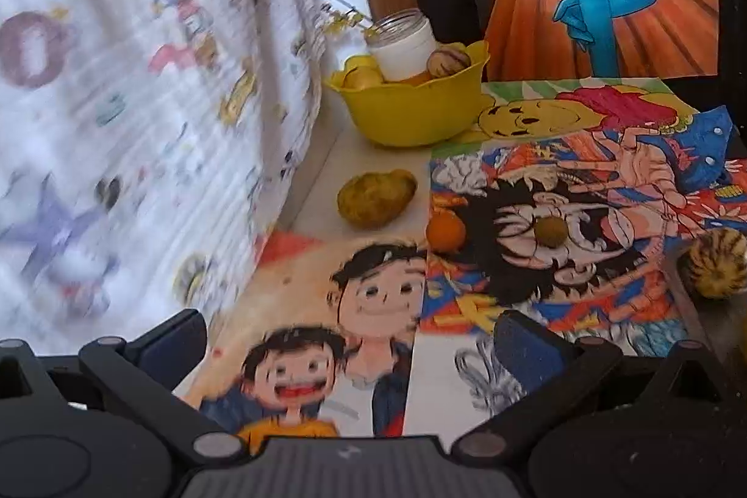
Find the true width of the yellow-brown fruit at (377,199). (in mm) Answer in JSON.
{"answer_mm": 52}
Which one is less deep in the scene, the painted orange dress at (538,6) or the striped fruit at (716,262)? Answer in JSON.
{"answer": "striped fruit"}
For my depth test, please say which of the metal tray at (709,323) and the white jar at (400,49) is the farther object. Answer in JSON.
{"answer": "white jar"}
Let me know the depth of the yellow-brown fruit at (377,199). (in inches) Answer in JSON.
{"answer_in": 16.1}
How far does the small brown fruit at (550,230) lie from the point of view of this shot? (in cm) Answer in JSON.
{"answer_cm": 33.9}
